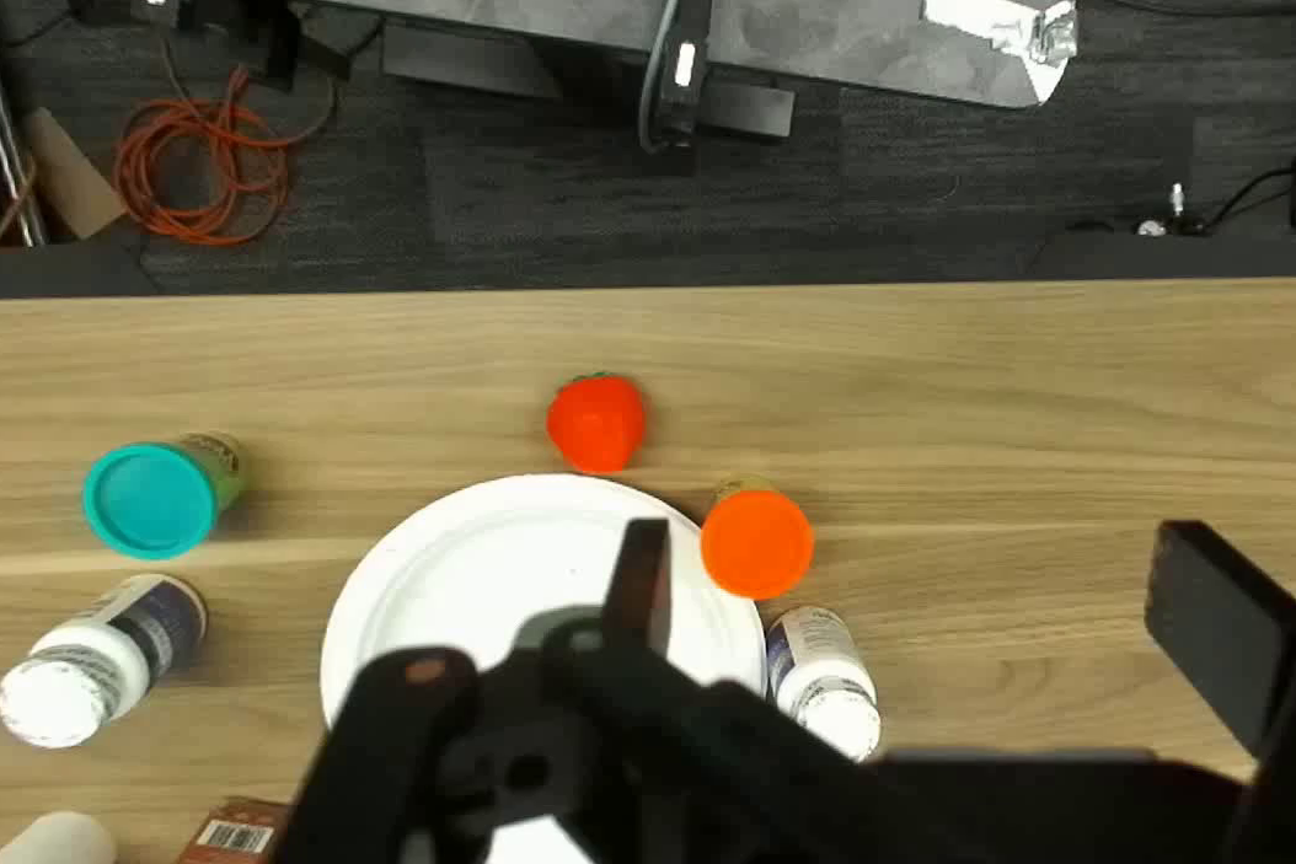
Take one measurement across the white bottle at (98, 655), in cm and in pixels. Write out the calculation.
Actual size: about 4.5 cm
Opposite edges: (73, 617), (132, 706)
Size in pixels = sqrt((132 - 73)^2 + (706 - 617)^2) = 107 px
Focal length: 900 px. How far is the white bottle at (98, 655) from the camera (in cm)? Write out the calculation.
Depth = focal length * actual size / size in pixels = 900 * 4.5 / 107 = 37.9 cm
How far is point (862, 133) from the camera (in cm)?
148.3
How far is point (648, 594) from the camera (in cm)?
12.9
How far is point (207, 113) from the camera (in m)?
1.395
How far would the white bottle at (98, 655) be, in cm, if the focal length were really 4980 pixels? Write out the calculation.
Depth = focal length * actual size / size in pixels = 4980 * 4.5 / 107 = 209.4 cm
